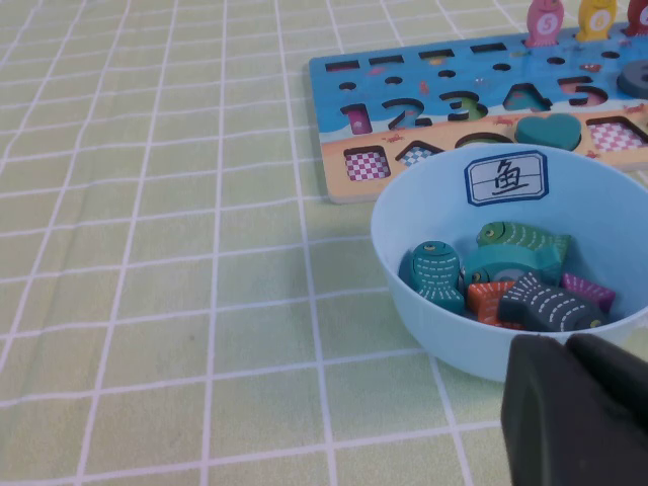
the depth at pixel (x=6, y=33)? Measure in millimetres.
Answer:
Estimated at 596 mm.
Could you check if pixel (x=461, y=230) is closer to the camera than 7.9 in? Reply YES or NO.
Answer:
NO
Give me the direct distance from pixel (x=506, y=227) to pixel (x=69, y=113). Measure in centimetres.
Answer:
Around 33 cm, point to point.
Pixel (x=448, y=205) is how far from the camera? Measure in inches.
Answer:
12 in, roughly.
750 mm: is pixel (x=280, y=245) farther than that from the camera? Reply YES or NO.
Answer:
NO
